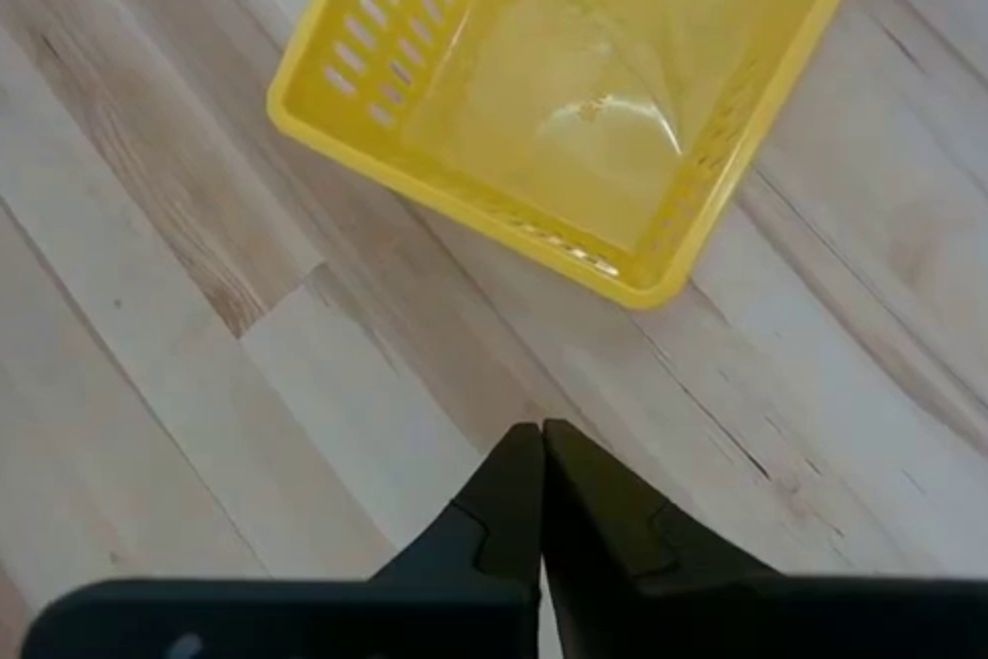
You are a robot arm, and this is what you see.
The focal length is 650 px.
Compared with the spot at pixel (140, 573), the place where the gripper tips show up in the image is higher.
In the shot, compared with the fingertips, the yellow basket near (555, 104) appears higher.
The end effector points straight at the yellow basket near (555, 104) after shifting 1.4 centimetres to the right and 5.4 centimetres up.
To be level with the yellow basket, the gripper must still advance 12.4 centimetres.
